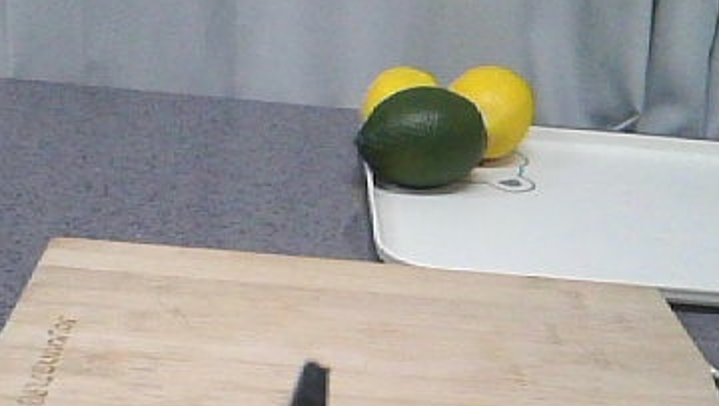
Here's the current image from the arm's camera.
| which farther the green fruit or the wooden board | the green fruit |
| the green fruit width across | 0.085 m |
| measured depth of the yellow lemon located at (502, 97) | 0.703 m |
